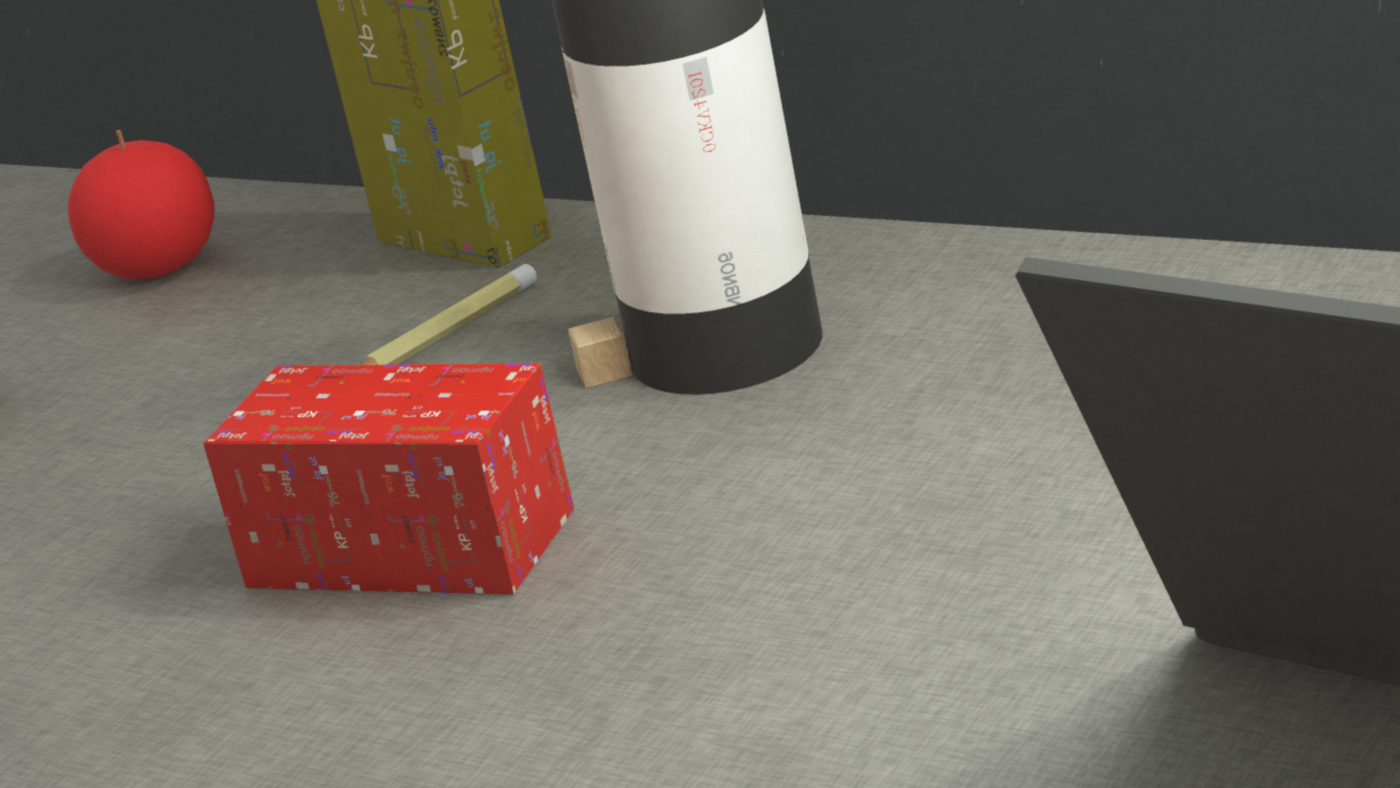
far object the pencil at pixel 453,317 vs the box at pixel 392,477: pencil
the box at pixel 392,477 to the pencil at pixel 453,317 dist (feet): 0.8
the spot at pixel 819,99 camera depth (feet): 5.3
